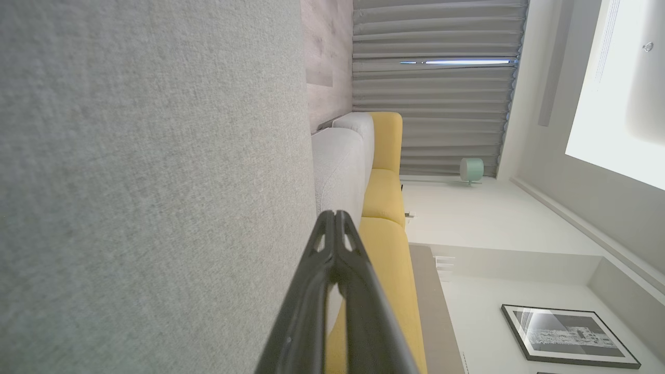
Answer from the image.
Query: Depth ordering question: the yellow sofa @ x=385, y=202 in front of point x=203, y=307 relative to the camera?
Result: No.
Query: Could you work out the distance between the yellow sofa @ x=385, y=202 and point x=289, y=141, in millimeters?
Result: Around 1785 millimeters.
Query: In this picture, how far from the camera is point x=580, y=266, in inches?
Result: Close to 72.4 inches.
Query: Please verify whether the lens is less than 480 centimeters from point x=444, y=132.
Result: Yes.
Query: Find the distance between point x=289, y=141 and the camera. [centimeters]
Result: 26.7 centimeters or so.
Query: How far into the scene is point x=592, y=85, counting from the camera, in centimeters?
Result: I'd estimate 224.8 centimeters.
